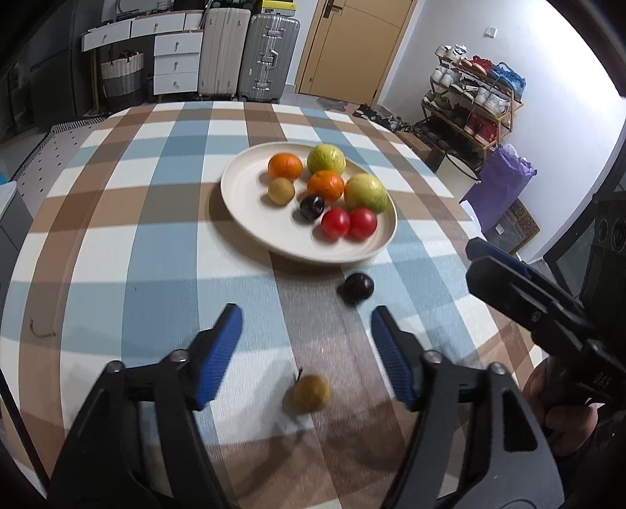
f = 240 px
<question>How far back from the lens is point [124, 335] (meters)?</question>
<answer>The depth is 0.152m.</answer>
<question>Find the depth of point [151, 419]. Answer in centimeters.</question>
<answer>I'd estimate 11.9cm.</answer>
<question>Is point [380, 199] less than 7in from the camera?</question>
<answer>No.</answer>
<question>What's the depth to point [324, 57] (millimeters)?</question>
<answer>2179mm or so.</answer>
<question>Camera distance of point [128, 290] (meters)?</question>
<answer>It's 0.178m away.</answer>
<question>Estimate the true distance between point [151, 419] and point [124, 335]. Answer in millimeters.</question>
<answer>Straight line: 75mm.</answer>
